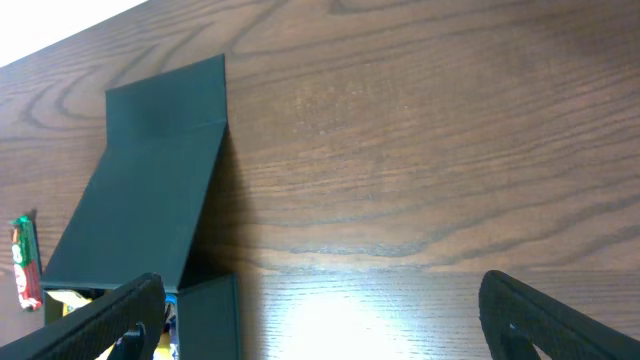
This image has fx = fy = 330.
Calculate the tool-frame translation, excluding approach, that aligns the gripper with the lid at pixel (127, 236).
Aligning the claw with the lid at pixel (127, 236) in the gripper frame takes 196 millimeters to the left and 121 millimeters down.
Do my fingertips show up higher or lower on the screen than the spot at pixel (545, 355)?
In the picture, the fingertips appear higher than the spot at pixel (545, 355).
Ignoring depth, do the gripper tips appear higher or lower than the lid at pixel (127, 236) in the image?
The gripper tips are lower in the image.
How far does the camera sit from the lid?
Along the camera's viewing axis, the lid is 331 millimeters out.
